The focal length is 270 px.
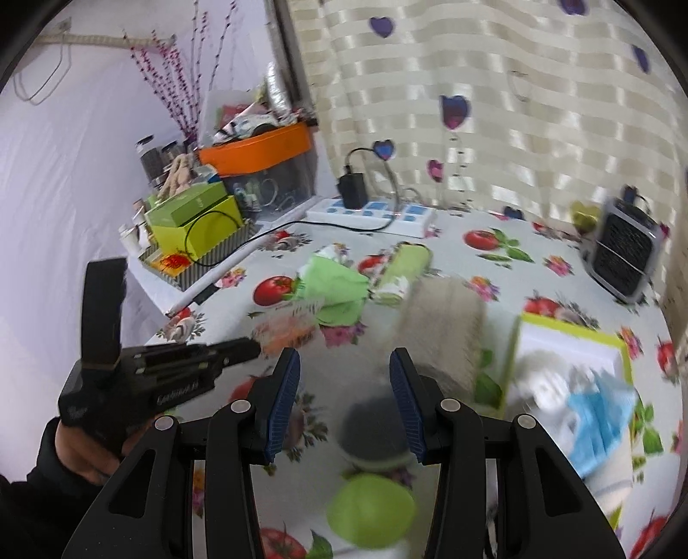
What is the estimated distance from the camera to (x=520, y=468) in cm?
4.6

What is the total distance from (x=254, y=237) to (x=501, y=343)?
1.415 ft

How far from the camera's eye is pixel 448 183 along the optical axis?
397 millimetres

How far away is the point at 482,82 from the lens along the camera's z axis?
0.23 metres

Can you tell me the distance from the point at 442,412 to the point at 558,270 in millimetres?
320

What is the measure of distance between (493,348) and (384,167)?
14.35 inches

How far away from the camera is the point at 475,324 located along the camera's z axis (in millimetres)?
180

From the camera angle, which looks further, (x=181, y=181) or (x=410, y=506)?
(x=181, y=181)

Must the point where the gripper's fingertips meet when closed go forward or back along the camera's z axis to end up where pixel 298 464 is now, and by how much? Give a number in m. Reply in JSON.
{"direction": "forward", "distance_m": 0.034}

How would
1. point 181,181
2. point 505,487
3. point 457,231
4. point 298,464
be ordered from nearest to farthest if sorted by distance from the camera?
1. point 505,487
2. point 298,464
3. point 457,231
4. point 181,181

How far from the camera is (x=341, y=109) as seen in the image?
390mm

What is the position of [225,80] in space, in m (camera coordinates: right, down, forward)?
(-0.307, -0.548, 0.480)

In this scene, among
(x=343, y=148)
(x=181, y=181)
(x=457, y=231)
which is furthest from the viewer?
(x=181, y=181)

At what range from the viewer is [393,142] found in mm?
393

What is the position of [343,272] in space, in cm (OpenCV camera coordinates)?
(0.1, -1.8, 28.6)

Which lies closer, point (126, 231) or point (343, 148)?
point (343, 148)

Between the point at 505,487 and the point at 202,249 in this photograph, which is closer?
the point at 505,487

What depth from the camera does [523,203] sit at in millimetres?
334

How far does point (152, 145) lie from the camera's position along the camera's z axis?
2.013 feet

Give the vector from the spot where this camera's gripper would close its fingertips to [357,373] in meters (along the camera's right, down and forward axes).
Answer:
(0.012, 0.036, 0.088)

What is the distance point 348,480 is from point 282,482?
0.162 feet

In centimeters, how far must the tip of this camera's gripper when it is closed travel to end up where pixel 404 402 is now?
4.7

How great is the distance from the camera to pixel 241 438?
0.07 metres

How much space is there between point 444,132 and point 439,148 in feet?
0.10

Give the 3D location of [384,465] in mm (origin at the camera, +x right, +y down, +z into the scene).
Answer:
(23, 94, 117)

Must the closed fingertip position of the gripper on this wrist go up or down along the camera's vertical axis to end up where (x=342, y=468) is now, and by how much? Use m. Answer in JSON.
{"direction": "down", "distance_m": 0.090}

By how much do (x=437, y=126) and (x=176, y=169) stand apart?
685 mm
